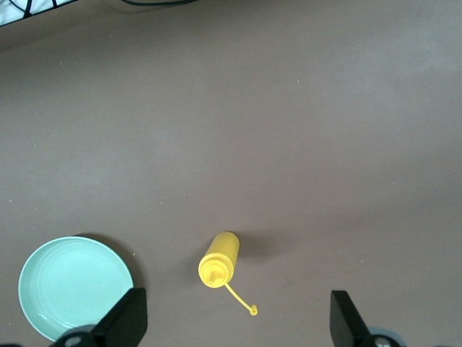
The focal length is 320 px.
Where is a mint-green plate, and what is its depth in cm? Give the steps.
Pixel: (75, 278)
Opposite edges: (30, 322), (106, 246)
Span in pixels = √((106 − 30)² + (322 − 246)²) = 107 px
True span ≈ 19.1 cm
Depth = focal length × true span / span in pixels = 320 × 19.1 / 107 = 57.1 cm
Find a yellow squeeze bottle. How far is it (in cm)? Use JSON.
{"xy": [217, 264], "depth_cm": 41.6}
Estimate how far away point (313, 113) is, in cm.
54.1
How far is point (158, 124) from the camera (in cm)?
54.0
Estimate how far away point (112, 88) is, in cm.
53.4
